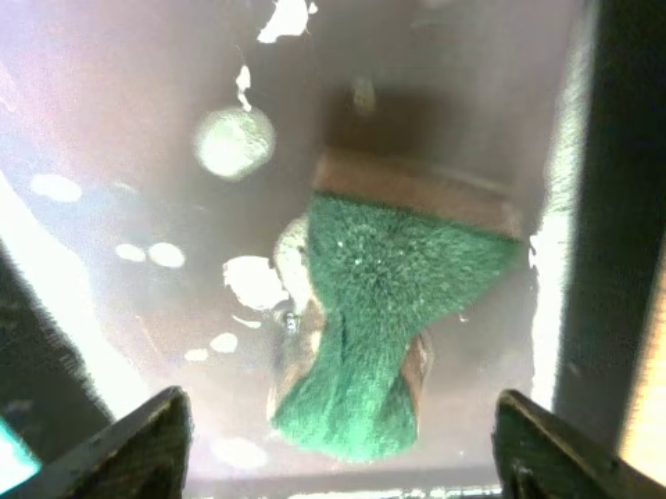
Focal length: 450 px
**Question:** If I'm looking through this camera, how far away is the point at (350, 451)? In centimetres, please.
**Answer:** Roughly 14.3 centimetres.

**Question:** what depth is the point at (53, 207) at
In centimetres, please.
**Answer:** Roughly 13.9 centimetres.

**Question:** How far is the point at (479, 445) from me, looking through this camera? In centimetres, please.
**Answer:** Roughly 19.3 centimetres.

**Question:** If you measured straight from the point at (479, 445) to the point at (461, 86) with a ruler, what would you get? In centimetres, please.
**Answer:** Roughly 15.3 centimetres.

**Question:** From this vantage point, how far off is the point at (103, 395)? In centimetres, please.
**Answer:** Roughly 17.8 centimetres.

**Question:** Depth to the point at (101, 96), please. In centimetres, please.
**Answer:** Roughly 12.0 centimetres.

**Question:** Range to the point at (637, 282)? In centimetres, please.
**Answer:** Roughly 11.1 centimetres.

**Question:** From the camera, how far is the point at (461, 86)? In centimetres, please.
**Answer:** Roughly 11.3 centimetres.

